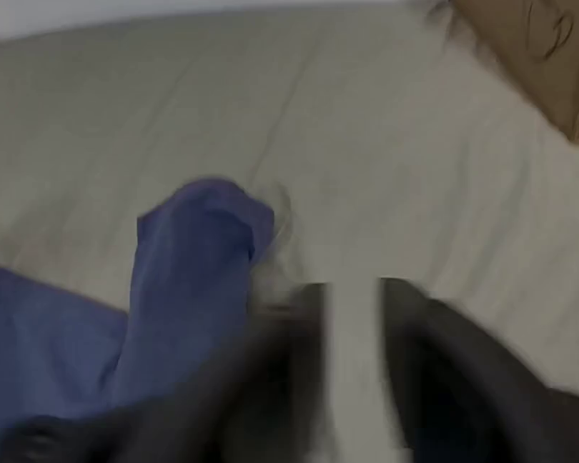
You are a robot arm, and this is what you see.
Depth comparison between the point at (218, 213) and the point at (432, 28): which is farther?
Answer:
point at (432, 28)
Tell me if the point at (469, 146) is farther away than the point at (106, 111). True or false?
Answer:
False
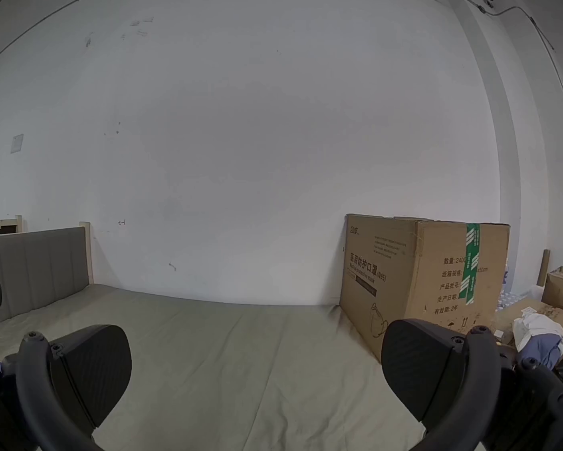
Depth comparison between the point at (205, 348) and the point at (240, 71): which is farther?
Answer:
point at (240, 71)
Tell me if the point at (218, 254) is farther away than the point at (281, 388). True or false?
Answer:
True
